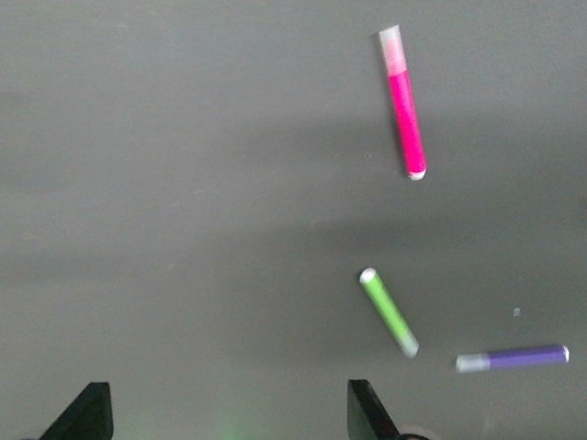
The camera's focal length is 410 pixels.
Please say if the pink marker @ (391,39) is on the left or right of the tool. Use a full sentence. To bring the tool in line with the pink marker @ (391,39), nudge it right.
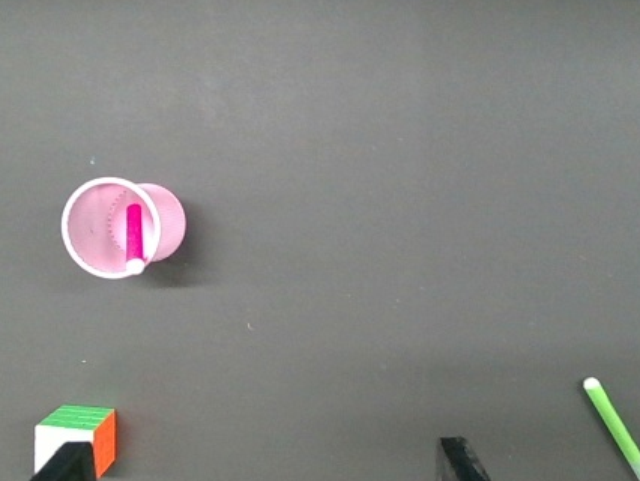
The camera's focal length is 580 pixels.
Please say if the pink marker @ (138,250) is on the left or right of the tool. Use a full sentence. To bring the tool in line with the pink marker @ (138,250), nudge it left.
